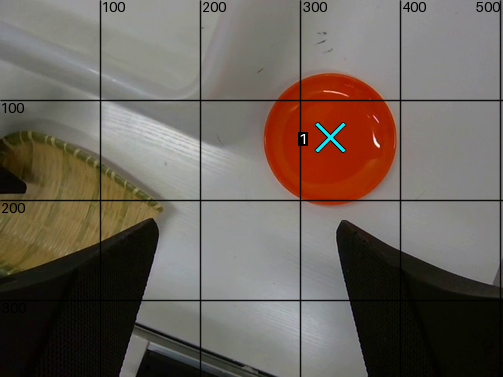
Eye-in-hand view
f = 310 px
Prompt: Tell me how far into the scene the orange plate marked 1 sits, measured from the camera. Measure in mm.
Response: 362 mm

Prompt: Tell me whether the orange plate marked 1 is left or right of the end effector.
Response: right

